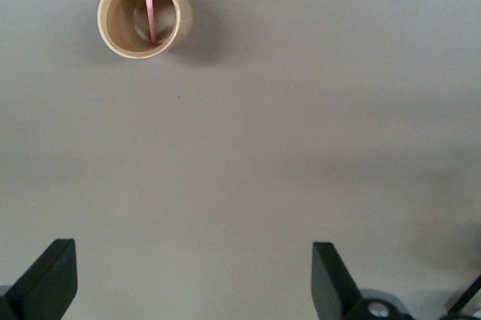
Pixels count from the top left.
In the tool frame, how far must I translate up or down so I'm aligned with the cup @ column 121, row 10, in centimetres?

up by 13.2

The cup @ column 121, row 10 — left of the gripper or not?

yes

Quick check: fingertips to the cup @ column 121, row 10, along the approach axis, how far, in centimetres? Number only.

30.8

